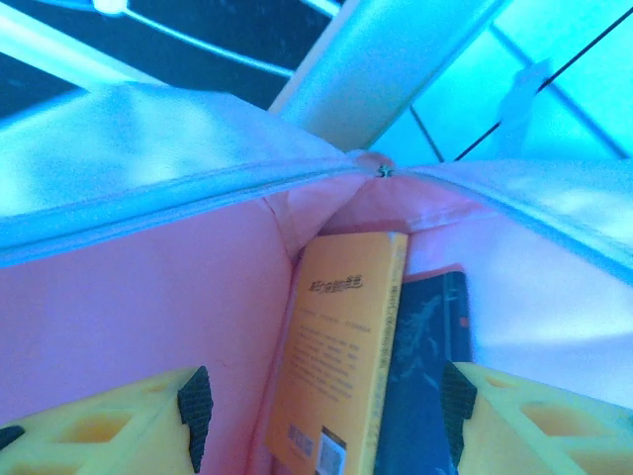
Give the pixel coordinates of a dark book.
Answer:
(425,346)

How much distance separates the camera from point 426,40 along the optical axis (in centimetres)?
37.6

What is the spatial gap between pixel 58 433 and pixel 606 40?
1.205ft

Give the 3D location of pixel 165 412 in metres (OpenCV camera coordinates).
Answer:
(-0.027, 0.031, 0.070)

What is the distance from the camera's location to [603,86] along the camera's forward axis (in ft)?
0.874

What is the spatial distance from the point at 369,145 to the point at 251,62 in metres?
0.162

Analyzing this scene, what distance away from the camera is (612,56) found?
0.875 feet

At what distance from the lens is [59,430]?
0.064 m

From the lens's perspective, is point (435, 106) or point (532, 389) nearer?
point (532, 389)

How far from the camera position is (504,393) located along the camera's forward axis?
2.86 inches

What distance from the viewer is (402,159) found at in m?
0.402

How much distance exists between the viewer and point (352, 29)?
363mm

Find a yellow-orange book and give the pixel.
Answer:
[341, 366]

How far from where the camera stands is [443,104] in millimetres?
377

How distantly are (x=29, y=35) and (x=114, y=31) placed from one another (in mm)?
67

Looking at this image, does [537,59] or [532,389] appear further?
[537,59]

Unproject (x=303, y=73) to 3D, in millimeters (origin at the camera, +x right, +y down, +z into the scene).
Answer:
(-13, -169, 393)

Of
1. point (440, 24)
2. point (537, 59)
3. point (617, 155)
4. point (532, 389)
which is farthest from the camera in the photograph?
point (440, 24)

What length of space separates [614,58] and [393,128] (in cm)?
20.1
